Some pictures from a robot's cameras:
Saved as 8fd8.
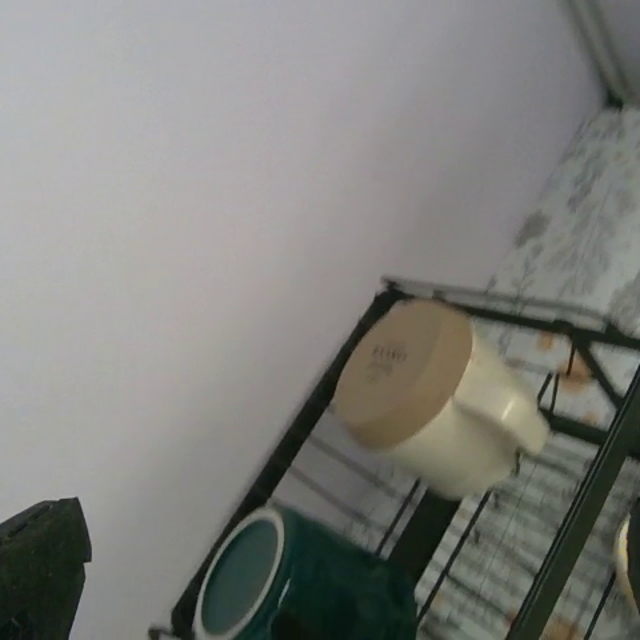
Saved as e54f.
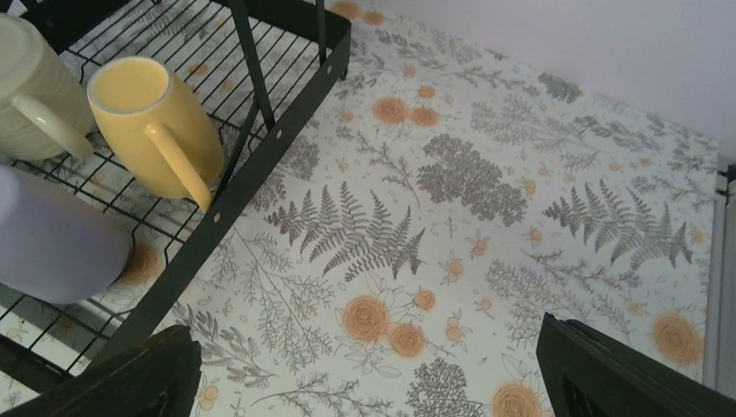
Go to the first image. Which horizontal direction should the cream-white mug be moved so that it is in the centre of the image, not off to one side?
left

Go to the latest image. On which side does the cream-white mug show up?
left

